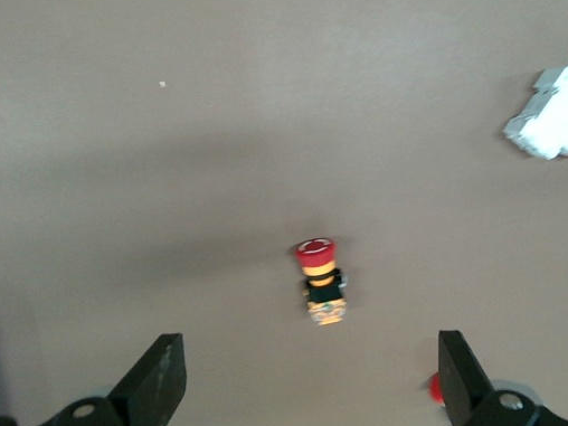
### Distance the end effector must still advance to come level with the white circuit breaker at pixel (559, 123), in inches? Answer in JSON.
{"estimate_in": 9.3}

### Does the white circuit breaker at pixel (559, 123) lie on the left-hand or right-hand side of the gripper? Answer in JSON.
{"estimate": "right"}

